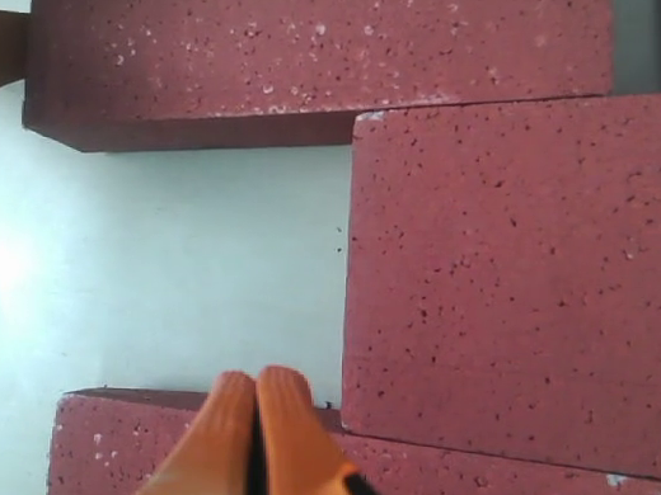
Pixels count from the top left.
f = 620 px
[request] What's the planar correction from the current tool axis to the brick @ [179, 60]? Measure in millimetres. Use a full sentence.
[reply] Before approaching the brick @ [179, 60], the arm must first move 33 mm to the left and 54 mm up.
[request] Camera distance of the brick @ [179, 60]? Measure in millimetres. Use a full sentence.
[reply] The depth at the brick @ [179, 60] is 276 mm.
